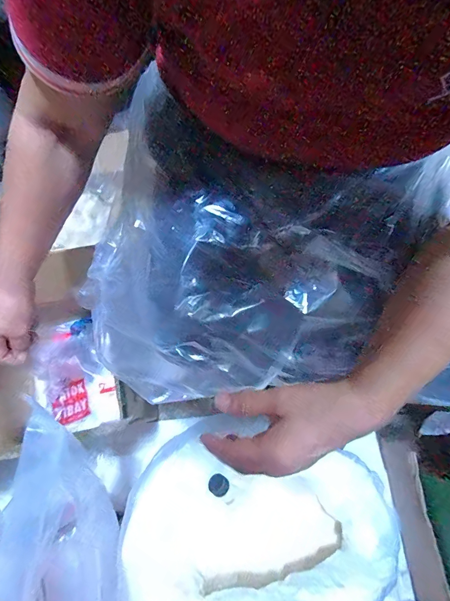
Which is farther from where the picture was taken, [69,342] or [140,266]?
[69,342]

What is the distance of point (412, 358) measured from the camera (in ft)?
0.95

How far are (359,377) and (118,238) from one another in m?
0.34

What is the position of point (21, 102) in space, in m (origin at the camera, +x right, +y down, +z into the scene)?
(-0.187, -0.182, 0.316)

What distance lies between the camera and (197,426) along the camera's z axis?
1.853 feet

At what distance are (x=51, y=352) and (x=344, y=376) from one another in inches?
23.87

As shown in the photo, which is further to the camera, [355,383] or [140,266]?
[140,266]

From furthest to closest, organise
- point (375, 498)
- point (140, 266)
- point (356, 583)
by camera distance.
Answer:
point (375, 498) > point (356, 583) > point (140, 266)

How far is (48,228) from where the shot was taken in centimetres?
40.3

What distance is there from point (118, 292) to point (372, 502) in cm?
52.3

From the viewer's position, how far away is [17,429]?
614 millimetres

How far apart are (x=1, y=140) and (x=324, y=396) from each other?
1.06 m

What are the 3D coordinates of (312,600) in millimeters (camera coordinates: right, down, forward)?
(122, 419, 483)

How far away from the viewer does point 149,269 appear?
0.43 metres

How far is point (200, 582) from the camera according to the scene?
0.58 m

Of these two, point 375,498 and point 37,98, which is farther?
point 375,498

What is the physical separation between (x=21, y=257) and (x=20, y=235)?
2.6 cm

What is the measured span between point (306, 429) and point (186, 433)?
316 mm

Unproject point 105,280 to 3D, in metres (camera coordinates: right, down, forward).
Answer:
(-0.158, -0.026, 0.454)

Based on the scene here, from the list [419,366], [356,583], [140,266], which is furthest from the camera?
[356,583]

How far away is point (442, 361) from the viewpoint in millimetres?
287

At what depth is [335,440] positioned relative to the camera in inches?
11.19

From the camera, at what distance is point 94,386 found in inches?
27.45
